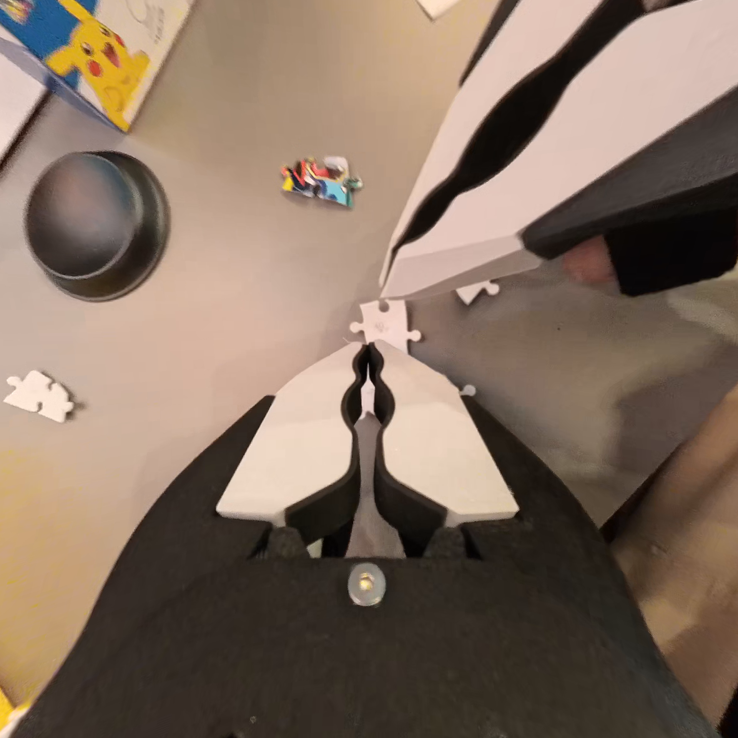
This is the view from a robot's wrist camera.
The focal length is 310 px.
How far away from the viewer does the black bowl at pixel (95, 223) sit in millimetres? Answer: 175 mm
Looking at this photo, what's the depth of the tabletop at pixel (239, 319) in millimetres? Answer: 177 mm
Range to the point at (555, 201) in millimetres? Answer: 66 mm
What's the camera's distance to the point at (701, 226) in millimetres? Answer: 67 mm
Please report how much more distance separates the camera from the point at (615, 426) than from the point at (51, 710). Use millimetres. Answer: 110 mm
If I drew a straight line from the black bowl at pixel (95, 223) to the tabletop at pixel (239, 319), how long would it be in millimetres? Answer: 97 mm
